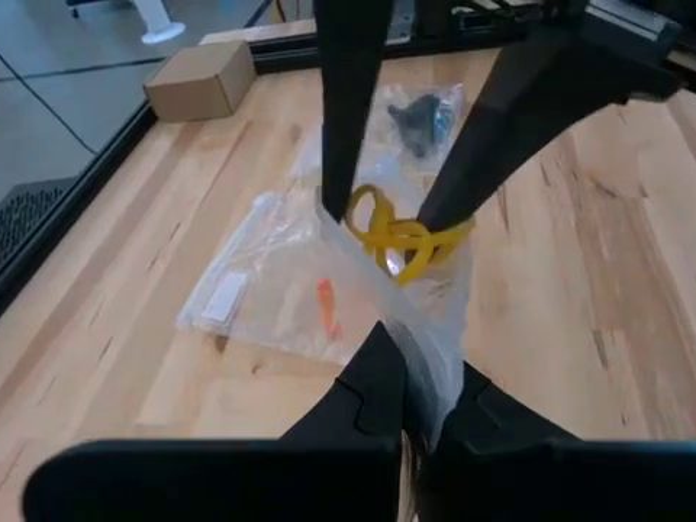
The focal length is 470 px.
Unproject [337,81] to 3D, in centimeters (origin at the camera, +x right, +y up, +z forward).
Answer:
(-0.3, 4.4, 11.5)

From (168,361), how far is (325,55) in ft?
0.945

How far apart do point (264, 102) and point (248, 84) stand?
0.180ft

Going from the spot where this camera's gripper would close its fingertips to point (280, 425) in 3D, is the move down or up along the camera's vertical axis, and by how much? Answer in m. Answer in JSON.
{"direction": "down", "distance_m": 0.082}

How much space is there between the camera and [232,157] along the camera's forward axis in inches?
20.46

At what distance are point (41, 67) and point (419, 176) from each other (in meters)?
3.760

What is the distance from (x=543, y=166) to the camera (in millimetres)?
408

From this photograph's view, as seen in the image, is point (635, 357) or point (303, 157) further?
point (303, 157)

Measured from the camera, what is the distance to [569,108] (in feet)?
0.354

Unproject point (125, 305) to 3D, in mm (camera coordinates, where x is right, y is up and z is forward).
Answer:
(-185, -37, 392)

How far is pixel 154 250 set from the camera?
1.427ft

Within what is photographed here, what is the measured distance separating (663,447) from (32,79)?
12.991 feet

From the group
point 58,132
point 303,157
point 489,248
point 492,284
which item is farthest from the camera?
point 58,132

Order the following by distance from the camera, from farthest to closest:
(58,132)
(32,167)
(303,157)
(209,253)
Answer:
(58,132), (32,167), (303,157), (209,253)

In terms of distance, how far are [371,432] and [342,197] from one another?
0.082 metres

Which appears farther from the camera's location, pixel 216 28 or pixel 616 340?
pixel 216 28

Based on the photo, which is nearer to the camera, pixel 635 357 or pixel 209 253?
pixel 635 357

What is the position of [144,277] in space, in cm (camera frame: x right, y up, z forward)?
(-17.7, -1.4, 41.0)

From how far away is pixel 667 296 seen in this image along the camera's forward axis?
11.71 inches

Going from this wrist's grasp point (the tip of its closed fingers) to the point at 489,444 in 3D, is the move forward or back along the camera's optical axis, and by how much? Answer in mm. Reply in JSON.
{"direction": "back", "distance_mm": 53}

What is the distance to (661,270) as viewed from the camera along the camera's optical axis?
31.1cm

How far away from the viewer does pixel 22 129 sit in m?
2.590

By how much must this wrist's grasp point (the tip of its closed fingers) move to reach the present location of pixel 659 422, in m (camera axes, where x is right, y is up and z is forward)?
(0.156, -0.067, 0.138)

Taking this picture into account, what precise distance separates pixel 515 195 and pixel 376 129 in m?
0.168

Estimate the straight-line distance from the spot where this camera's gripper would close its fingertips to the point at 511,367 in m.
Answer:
0.203

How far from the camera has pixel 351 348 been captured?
317 millimetres

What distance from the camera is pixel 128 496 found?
0.036 m
